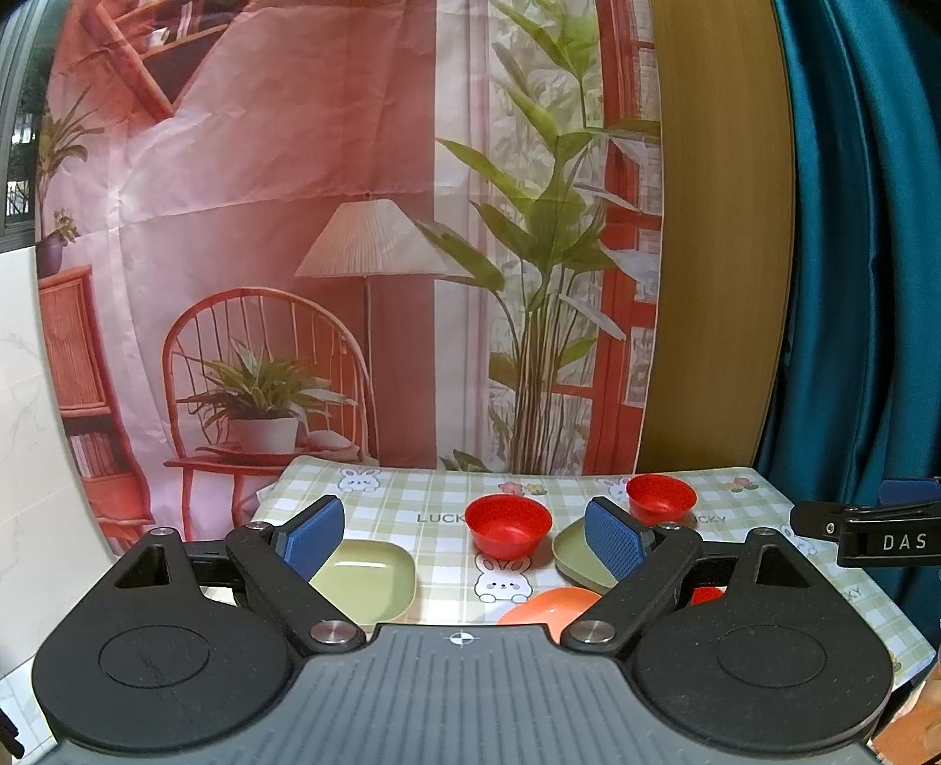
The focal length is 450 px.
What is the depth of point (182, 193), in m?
0.577
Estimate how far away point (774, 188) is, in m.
0.631
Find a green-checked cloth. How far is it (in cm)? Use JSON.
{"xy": [413, 511], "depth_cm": 67.1}
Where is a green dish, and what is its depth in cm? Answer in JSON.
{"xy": [367, 577], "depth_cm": 52.0}
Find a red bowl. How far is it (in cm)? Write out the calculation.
Pixel: (507, 527)
Endpoints: (469, 526), (551, 526)
Size in the image = 551 - 469 = 82 px
Real size ≈ 11.2 cm
Distance = focal length · real size / size in the image = 450 · 11.2 / 82 = 61.5 cm
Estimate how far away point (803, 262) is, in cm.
64.6
